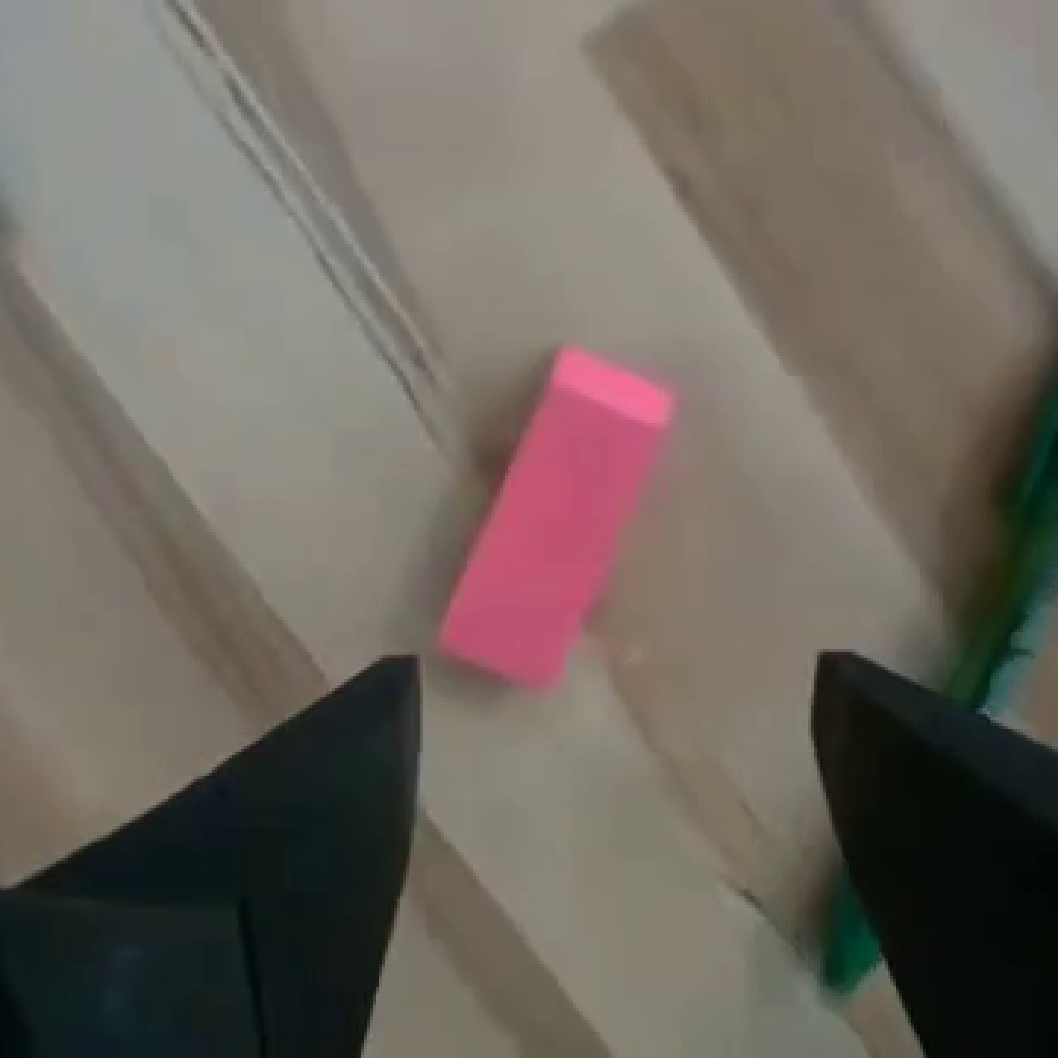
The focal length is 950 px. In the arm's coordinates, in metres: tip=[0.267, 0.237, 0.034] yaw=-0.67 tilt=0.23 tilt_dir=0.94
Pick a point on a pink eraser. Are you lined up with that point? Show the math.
Pink eraser: at (536, 574)
Spot straight below the gripper: (607, 609)
Error right in the picture ~ -0.012 m
Error up in the picture ~ 0.006 m
Picture right, in the arm's axes = (cos(yaw), sin(yaw)) = (cos(-0.67), sin(-0.67)) = (0.784, -0.621)
Picture up, in the arm's axes = (-sin(yaw), cos(yaw)) = (0.621, 0.784)
Move = error right * picture right + error up * picture up = -0.012 * (0.784, -0.621) + 0.006 * (0.621, 0.784) = (-0.006, 0.012) m
New position = tip + move = (0.267, 0.237) + (-0.006, 0.012) = (0.261, 0.249) m
Distance to move = sqrt((-0.006)**2 + 0.012**2) = 0.013 m
Lined up (within 0.02 m)? 0.013 < 0.02, so yes
